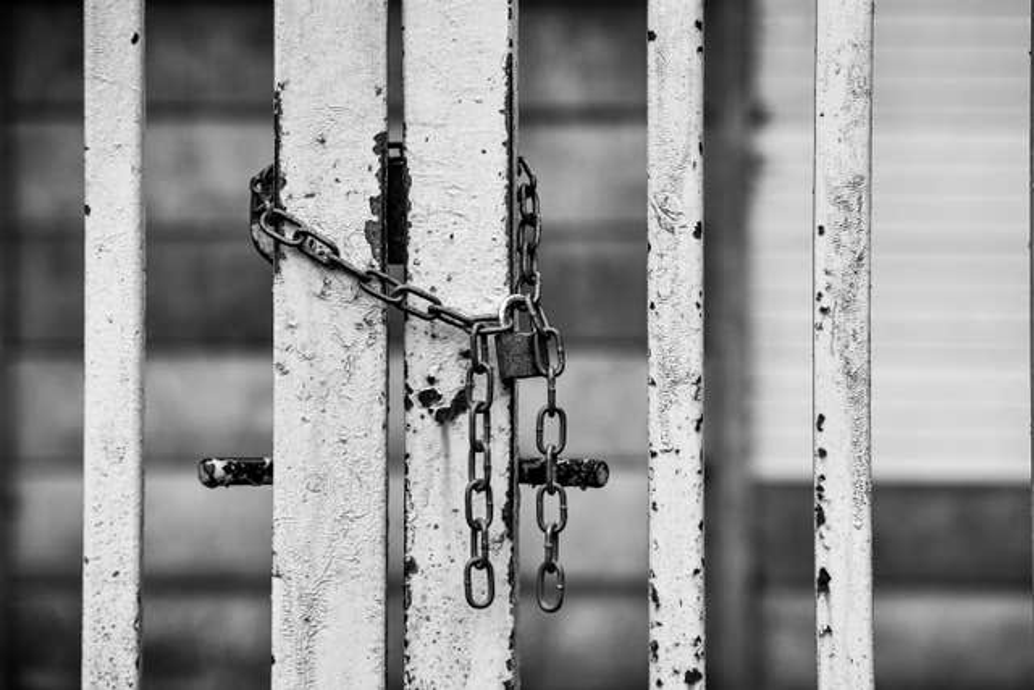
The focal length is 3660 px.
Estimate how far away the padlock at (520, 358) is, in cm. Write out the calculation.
Edge pixels: (520, 331), (520, 379)
True span ≈ 3.6 cm
Span in pixels = 379 - 331 = 48 px
Depth = focal length * true span / span in pixels = 3660 * 3.6 / 48 = 274.5 cm
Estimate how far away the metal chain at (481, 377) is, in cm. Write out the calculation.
Edge pixels: (537, 194), (540, 609)
True span ≈ 30.8 cm
Span in pixels = sqrt((540 - 537)^2 + (609 - 194)^2) = 415 px
Depth = focal length * true span / span in pixels = 3660 * 30.8 / 415 = 271.6 cm
